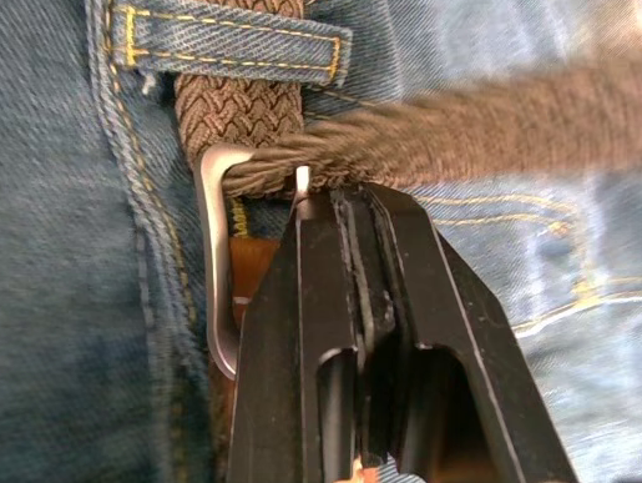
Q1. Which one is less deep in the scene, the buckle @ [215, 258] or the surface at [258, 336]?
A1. The surface at [258, 336].

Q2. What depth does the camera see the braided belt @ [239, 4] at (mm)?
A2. 99 mm.

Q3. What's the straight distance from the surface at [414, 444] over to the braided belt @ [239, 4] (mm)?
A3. 88 mm.

